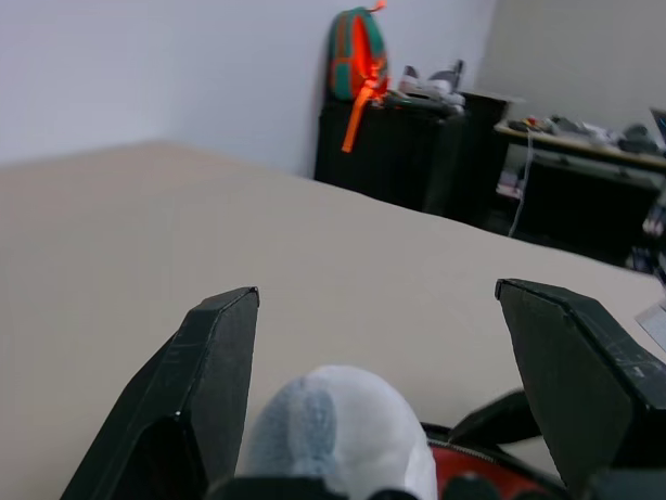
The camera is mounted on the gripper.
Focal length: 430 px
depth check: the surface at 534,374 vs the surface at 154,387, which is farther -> The surface at 534,374.
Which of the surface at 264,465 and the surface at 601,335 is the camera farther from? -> The surface at 264,465.
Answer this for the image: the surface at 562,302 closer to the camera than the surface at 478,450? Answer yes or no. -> Yes.
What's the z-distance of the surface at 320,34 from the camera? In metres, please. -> 1.069 m.
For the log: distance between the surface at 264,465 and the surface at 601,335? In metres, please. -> 0.109 m.
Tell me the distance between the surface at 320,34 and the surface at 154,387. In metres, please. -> 1.153 m.
